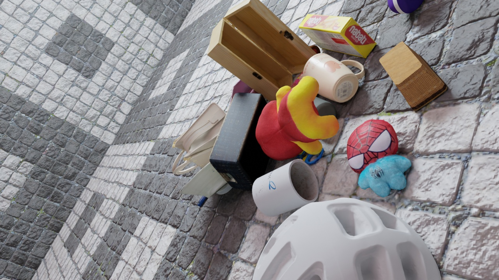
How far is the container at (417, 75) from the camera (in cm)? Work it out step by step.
Endpoints: (392, 48), (432, 100)
Actual size ≈ 11.2 cm
Apparent size = √((432 - 392)² + (100 - 48)²) = 66 px
Focal length ≈ 360 px
Distance from the camera = focal length × actual size / apparent size = 360 × 11.2 / 66 = 61.1 cm
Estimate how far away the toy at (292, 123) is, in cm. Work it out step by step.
Endpoints: (264, 152), (335, 116)
Actual size ≈ 16.0 cm
Apparent size = √((335 - 264)² + (152 - 116)²) = 80 px
Distance from the camera = focal length × actual size / apparent size = 360 × 16.0 / 80 = 72.0 cm
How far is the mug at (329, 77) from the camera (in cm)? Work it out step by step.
Endpoints: (305, 63), (358, 87)
Actual size ≈ 12.2 cm
Apparent size = √((358 - 305)² + (87 - 63)²) = 58 px
Distance from the camera = focal length × actual size / apparent size = 360 × 12.2 / 58 = 75.7 cm
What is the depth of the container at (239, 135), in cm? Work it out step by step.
Endpoints: (262, 95), (230, 184)
Actual size ≈ 21.8 cm
Apparent size = √((262 - 230)² + (184 - 95)²) = 95 px
Distance from the camera = focal length × actual size / apparent size = 360 × 21.8 / 95 = 82.6 cm
